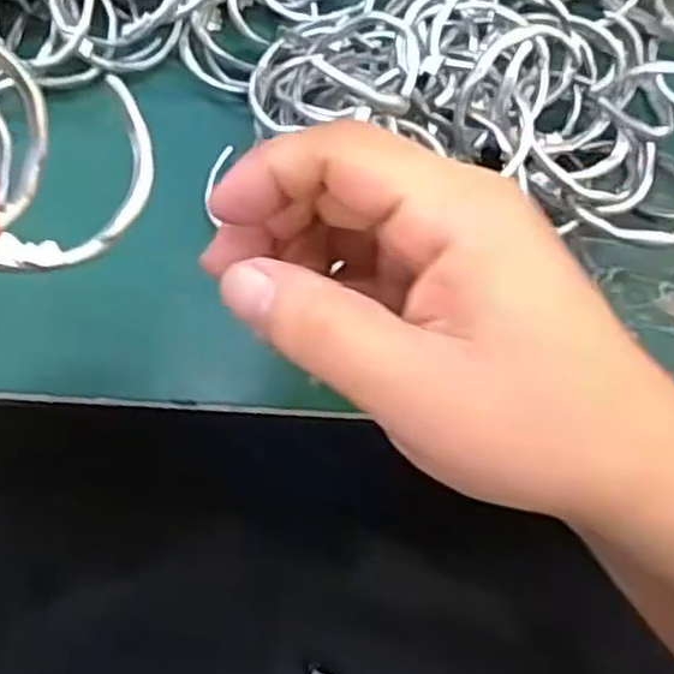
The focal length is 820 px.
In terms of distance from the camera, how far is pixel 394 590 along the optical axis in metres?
0.393

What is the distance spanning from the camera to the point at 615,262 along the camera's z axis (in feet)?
1.145

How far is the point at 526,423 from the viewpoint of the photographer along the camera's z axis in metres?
0.183

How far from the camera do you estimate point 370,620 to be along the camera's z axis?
0.391 m

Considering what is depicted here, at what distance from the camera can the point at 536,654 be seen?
385 mm

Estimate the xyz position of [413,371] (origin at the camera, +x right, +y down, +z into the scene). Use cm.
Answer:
(1.6, 0.6, 18.7)

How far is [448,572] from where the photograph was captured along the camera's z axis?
1.295 feet

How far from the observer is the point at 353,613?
1.281 feet

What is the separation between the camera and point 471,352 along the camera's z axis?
0.184 m

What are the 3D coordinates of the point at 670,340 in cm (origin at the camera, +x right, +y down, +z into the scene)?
(13.0, -0.3, 34.3)

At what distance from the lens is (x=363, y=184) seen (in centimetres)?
18.7

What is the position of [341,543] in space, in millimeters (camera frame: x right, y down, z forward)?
(0, 87, 397)
